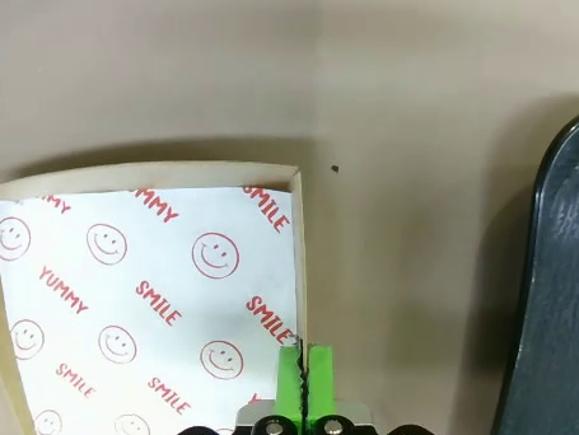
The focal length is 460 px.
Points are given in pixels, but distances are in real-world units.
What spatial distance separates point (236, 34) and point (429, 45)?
0.066 meters

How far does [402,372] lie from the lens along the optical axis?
0.172 m

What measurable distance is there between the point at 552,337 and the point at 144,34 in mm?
193

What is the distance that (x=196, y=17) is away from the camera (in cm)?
15.1

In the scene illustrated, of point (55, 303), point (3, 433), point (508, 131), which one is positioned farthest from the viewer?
point (3, 433)

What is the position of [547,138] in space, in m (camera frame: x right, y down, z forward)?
(0.093, -0.030, 0.147)

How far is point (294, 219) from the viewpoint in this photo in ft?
0.494

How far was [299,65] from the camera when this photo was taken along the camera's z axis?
0.152 m

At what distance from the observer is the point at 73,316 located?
0.170 m

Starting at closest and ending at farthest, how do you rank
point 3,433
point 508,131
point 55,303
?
point 508,131 → point 55,303 → point 3,433

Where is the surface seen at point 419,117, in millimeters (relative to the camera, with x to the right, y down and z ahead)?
(44, -35, 151)

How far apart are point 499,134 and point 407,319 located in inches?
3.00

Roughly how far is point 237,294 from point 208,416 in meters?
0.057

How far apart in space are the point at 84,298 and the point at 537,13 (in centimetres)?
20.1

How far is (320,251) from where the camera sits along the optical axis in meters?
0.164

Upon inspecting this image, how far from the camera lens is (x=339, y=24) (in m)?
0.147

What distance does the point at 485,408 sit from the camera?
0.172m

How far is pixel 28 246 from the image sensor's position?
16.5 cm

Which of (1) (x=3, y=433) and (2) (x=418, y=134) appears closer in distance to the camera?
(2) (x=418, y=134)

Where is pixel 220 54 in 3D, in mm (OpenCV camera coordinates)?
(-24, -57, 154)

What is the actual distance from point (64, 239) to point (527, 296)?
0.165m

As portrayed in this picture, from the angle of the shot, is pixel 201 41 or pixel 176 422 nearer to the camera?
pixel 201 41
